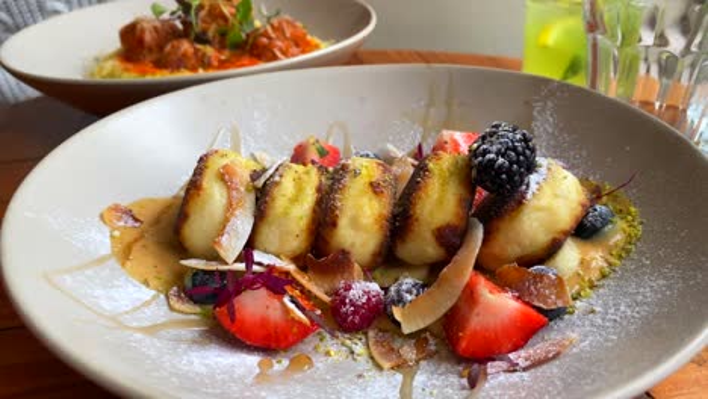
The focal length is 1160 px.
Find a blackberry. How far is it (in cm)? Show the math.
Position in the image: (503, 159)
Edge pixels: (493, 192), (512, 124)
Apparent size = √((512 - 493)² + (192 - 124)²) = 71 px
Physical size ≈ 2.7 cm
Distance = focal length · physical size / apparent size = 1160 · 2.7 / 71 = 44.1 cm
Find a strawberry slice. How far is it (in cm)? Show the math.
Position in the image: (489, 321)
Edge pixels: (445, 319), (546, 322)
Apparent size = √((546 - 445)² + (322 - 319)²) = 101 px
Physical size ≈ 3.7 cm
Distance = focal length · physical size / apparent size = 1160 · 3.7 / 101 = 42.5 cm
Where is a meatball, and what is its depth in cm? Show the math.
Position in the image: (280, 40)
Edge pixels: (251, 46), (307, 37)
Apparent size = √((307 - 251)² + (46 - 37)²) = 57 px
Physical size ≈ 3.7 cm
Distance = focal length · physical size / apparent size = 1160 · 3.7 / 57 = 75.3 cm
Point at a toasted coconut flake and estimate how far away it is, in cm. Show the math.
Position in the image: (444, 284)
Edge pixels: (406, 333), (483, 228)
Apparent size = √((483 - 406)² + (333 - 228)²) = 130 px
Physical size ≈ 4.8 cm
Distance = focal length · physical size / apparent size = 1160 · 4.8 / 130 = 42.8 cm
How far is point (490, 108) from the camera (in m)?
0.565
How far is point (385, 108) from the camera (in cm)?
57.6
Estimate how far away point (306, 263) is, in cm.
46.8
